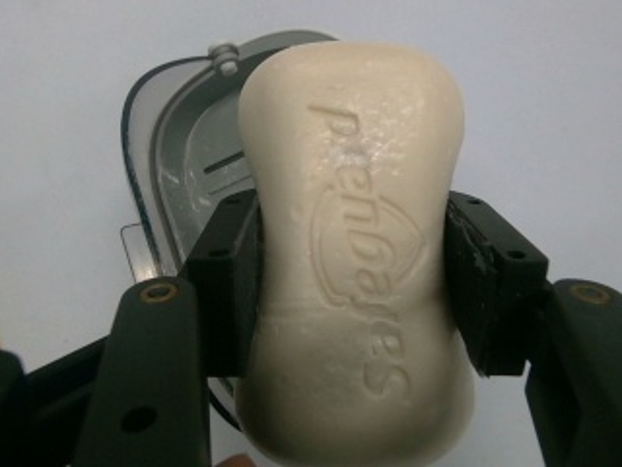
1. Between the cream soap bar seen at 352,242 and the grey metal soap dish seen at 177,166, which is at greater depth?
The grey metal soap dish
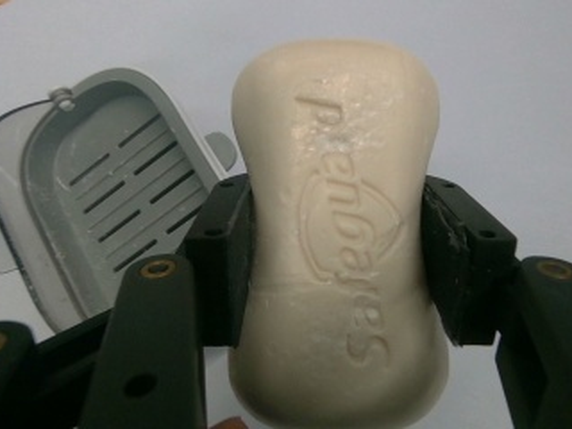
2. Between the point at 211,70 and the grey soap dish seen at 93,201, which is at greater depth?
The point at 211,70
